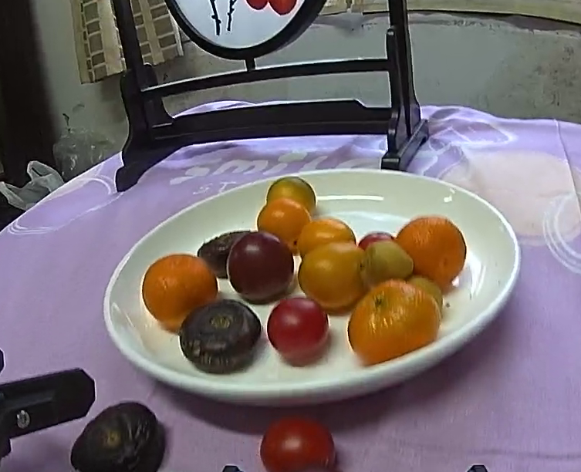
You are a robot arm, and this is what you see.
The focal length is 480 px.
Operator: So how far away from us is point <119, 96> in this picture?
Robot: Somewhere near 142.2 centimeters.
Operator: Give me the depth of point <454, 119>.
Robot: Depth: 55.6 centimeters.
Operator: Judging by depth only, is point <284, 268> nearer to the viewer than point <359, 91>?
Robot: Yes.
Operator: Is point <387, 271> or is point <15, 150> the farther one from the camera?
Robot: Point <15, 150> is further away.
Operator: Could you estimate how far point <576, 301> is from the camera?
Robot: Maybe 24.6 centimeters.
